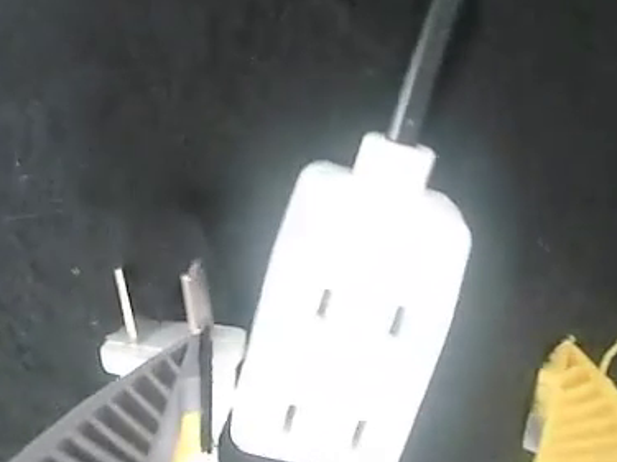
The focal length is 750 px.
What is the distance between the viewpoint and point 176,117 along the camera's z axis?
12.6 cm

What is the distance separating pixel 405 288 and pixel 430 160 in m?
0.020

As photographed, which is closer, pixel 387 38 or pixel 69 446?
pixel 69 446

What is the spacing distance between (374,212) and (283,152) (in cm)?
2.2

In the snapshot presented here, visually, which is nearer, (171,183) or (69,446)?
(69,446)

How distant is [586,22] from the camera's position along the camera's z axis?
0.119 m

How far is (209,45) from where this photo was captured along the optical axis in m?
0.122

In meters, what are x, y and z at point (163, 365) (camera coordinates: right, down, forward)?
(-0.022, 0.021, 0.115)

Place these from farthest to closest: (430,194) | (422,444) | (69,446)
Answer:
(422,444) > (430,194) > (69,446)

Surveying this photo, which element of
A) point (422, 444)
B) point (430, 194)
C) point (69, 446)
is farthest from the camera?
point (422, 444)

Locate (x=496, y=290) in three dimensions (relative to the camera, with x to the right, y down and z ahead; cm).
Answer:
(3.3, 1.1, 13.4)

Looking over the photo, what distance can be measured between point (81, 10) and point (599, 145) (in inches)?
3.42

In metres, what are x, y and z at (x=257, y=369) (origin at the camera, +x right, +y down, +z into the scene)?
(-0.008, 0.023, 0.121)

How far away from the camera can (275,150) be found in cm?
12.8

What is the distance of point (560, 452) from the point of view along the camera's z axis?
9.7 cm

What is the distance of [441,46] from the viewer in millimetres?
120

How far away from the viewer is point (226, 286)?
0.137 metres

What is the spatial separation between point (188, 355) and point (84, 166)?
3.8 centimetres

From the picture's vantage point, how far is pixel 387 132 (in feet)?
0.412

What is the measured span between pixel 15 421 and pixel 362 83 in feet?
0.315

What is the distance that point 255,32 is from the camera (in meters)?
0.121

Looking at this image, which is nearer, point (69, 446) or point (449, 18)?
point (69, 446)

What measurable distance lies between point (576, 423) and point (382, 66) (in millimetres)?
61
